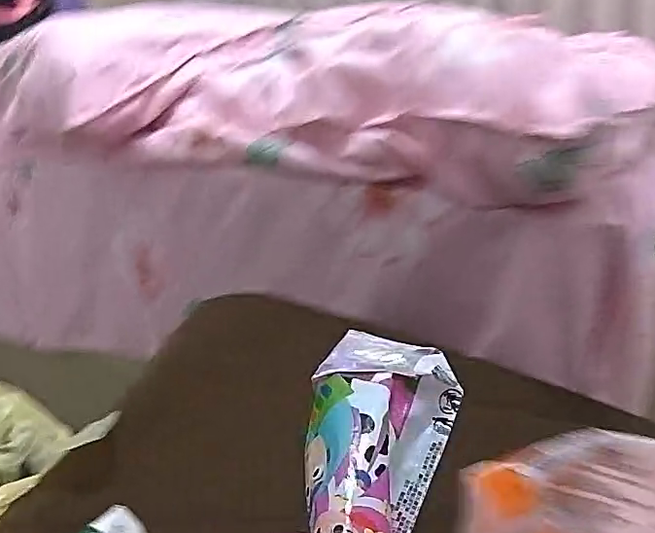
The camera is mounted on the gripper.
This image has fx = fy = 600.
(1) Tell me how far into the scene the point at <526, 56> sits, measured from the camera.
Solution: roughly 38.5cm
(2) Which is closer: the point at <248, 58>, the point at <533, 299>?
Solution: the point at <533, 299>
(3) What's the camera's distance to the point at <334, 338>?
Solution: roughly 39.8cm
